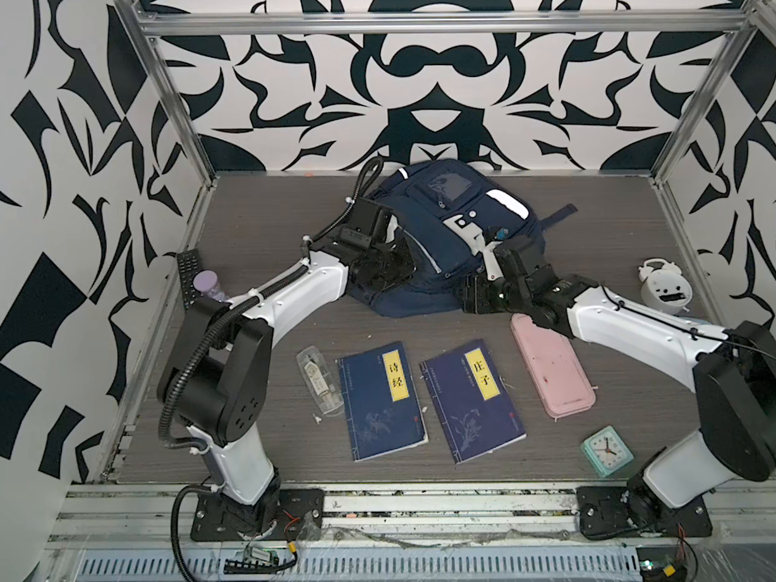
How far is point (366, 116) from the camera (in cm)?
116.0
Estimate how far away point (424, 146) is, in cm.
123.6
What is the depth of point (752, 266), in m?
0.96
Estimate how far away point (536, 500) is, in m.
0.78
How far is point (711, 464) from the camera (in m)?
0.53
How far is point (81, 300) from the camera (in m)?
0.83
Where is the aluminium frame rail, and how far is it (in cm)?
(98, 512), 77.0 cm
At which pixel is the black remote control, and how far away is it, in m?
(189, 261), 1.040 m
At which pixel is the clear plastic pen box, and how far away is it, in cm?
(327, 394), 86.6 cm
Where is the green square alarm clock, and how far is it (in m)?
(606, 448), 0.804 m
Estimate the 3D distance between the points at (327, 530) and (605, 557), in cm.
42.5
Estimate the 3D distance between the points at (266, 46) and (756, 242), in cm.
107.6
